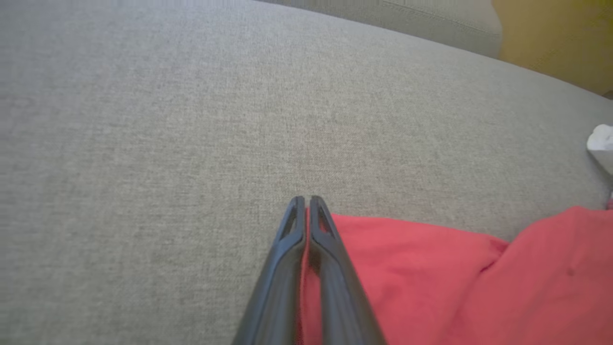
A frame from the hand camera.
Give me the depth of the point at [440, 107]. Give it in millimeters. 173 mm
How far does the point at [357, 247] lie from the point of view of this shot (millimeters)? 103 mm
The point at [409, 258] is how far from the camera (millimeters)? 103 mm
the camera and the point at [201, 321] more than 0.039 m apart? yes
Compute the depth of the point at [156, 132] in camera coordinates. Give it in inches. 4.4 in
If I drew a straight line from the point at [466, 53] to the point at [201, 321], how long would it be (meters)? 0.316 m
